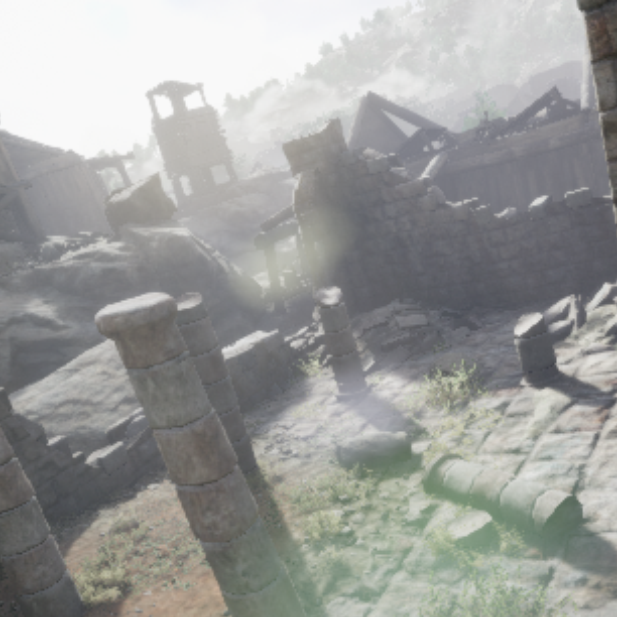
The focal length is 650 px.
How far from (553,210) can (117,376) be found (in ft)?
36.1

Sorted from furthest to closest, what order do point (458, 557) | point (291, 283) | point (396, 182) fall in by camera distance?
1. point (291, 283)
2. point (396, 182)
3. point (458, 557)

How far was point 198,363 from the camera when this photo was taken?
990cm

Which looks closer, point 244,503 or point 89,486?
point 244,503

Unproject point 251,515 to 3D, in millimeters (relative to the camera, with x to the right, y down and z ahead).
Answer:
(-460, 1668, 5135)

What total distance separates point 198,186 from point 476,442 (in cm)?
4066

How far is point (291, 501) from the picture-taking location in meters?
9.34

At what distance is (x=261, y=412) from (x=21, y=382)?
327 inches

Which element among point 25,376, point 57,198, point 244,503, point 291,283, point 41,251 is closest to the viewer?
point 244,503

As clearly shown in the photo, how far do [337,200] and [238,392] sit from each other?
636cm

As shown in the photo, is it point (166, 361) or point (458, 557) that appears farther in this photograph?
point (458, 557)

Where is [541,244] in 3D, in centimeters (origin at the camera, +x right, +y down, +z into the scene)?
(560, -150, 1552)

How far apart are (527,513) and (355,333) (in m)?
9.00

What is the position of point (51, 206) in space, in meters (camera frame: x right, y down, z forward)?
(-16.32, -6.40, 41.34)

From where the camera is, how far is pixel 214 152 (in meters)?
48.5

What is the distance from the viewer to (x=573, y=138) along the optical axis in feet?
65.7

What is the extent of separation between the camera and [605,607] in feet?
19.2

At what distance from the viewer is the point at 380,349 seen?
14918 mm

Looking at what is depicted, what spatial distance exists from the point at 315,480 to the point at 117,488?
3.86 meters

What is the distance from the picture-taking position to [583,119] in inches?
783

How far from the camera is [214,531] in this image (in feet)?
16.4

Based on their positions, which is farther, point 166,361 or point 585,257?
point 585,257

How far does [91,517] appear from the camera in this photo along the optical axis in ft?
34.1
